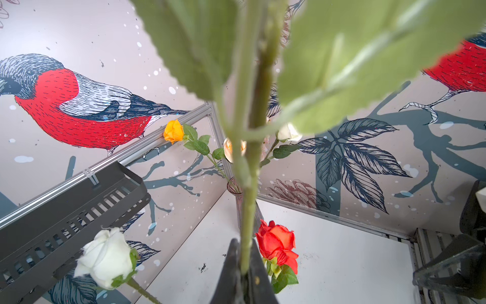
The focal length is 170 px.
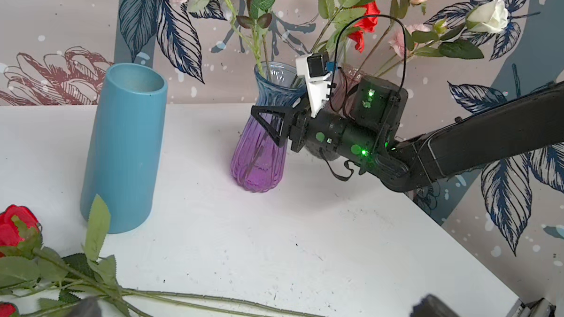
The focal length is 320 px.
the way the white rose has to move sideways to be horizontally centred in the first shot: right.
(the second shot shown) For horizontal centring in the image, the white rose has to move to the left.
